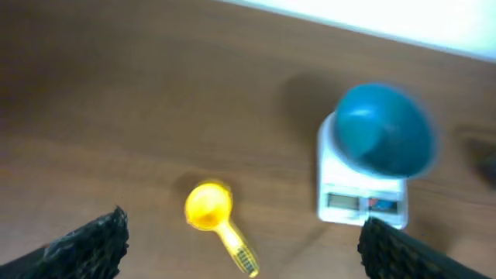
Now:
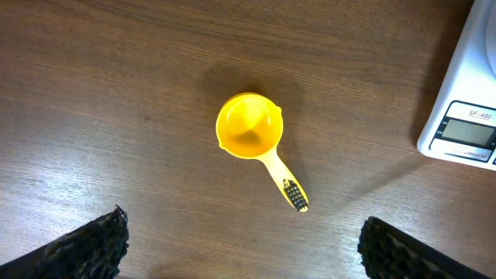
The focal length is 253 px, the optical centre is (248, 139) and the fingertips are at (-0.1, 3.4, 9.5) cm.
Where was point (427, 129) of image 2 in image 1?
[318, 201]
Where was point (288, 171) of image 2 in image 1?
[238, 238]
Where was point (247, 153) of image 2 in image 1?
[206, 225]
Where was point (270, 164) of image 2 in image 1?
[224, 232]
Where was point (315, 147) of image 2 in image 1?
[255, 222]
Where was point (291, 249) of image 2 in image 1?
out of view
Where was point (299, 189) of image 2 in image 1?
[249, 254]
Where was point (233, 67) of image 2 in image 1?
[197, 173]
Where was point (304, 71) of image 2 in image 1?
[240, 174]
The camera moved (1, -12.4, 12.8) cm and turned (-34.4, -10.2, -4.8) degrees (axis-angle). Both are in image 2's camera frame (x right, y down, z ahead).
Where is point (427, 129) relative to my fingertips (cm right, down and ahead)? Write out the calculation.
Match in image 1: (318, 201)
Lens distortion: small
Corrected for the turn = (318, 201) rotated by (34.4, 10.2, 4.8) degrees = (375, 51)
Shift in y = 51 - 129 = -78 px
Pixels from centre = 51 - 139 = -88 px
Depth = (focal length * move down - pixels from centre * move ahead) / shift = (253 * (-12.4) - (-88) * 12.8) / (-78) = (-3137.2 - (-1126.4)) / (-78) = -2010.8 / (-78) = 25.8 cm
Right of the camera: about 18.5 cm
Down from the camera: about -1.1 cm
Offset = (right, down, depth) - fingertips = (18.5, -1.1, 25.8) - (-0.1, 3.4, 9.5) = (18.6, -4.5, 16.3) cm
Between the fingers? no
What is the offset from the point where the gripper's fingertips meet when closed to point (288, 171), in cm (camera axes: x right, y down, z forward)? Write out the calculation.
Match in image 1: (238, 238)
Lens distortion: small
Corrected for the turn = (238, 238) rotated by (34.4, 10.2, 4.8) degrees = (282, 81)
Shift in y = 81 - 171 = -90 px
Pixels from centre = 81 - 139 = -58 px
Depth = (focal length * move down - pixels from centre * move ahead) / shift = (253 * (-12.4) - (-58) * 12.8) / (-90) = (-3137.2 - (-742.4)) / (-90) = -2394.8 / (-90) = 26.6 cm
Right of the camera = (x - centre x) * depth / focal length = (288 - 248) * 26.6 / 253 = 4.2 cm
Down from the camera = (y - centre y) * depth / focal length = (171 - 139) * 26.6 / 253 = 3.4 cm
Offset = (right, down, depth) - fingertips = (4.2, 3.4, 26.6) - (-0.1, 3.4, 9.5) = (4.3, 0.0, 17.1) cm
Between the fingers? no
